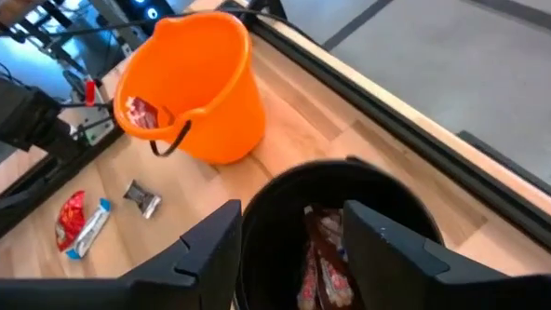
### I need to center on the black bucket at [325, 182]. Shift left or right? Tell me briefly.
Right, that's it.

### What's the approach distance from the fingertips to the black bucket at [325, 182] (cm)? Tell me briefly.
13.7cm in the pointing direction.

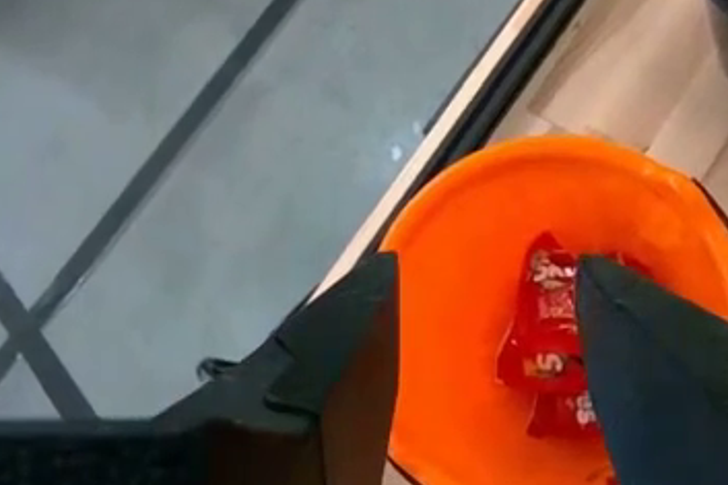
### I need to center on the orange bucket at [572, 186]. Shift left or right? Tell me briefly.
Right, that's it.

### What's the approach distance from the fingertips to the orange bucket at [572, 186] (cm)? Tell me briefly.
20.3cm in the pointing direction.

